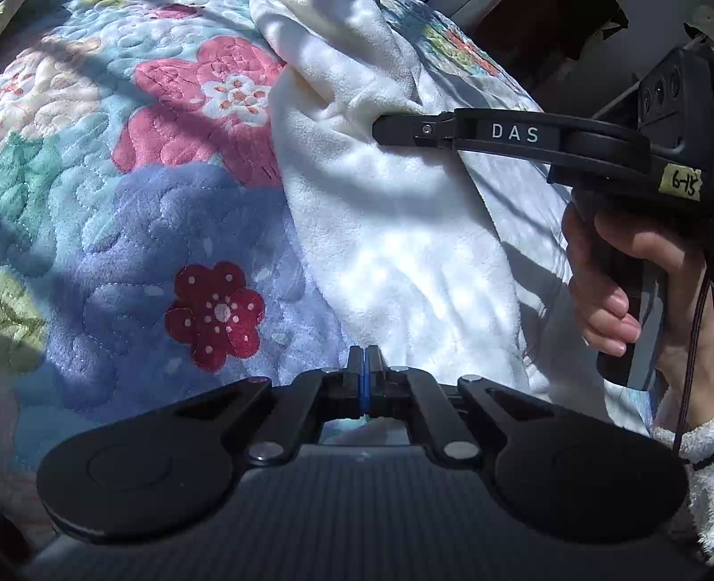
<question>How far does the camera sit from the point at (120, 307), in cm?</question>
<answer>11.5</answer>
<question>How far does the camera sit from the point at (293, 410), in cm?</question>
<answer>7.6</answer>
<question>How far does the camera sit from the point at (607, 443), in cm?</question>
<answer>5.1</answer>
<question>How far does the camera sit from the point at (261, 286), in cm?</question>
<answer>15.5</answer>
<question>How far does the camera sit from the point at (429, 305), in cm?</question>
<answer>17.4</answer>
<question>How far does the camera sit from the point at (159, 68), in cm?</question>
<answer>16.5</answer>
